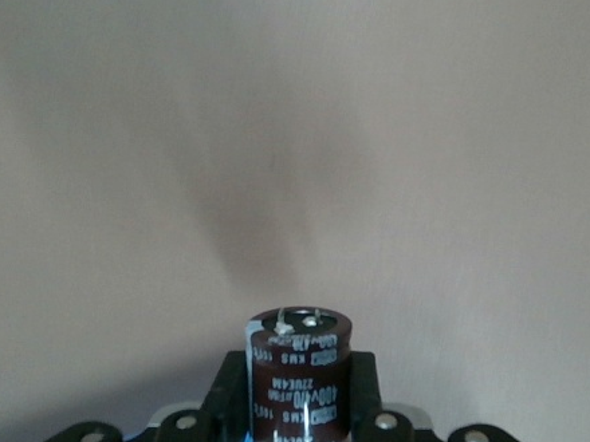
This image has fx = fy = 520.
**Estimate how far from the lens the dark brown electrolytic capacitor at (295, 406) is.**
14 cm

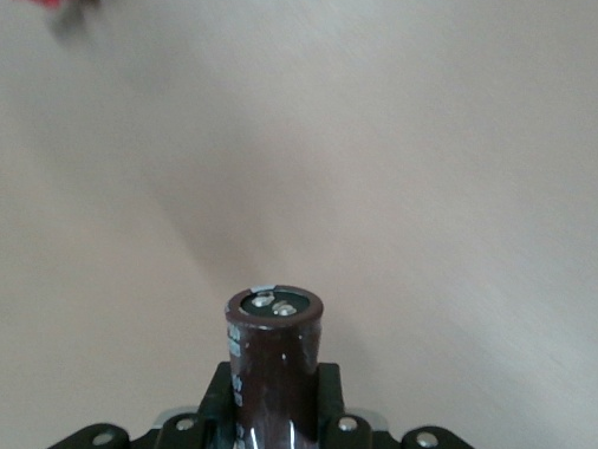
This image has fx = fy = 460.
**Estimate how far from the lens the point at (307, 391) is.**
14 cm

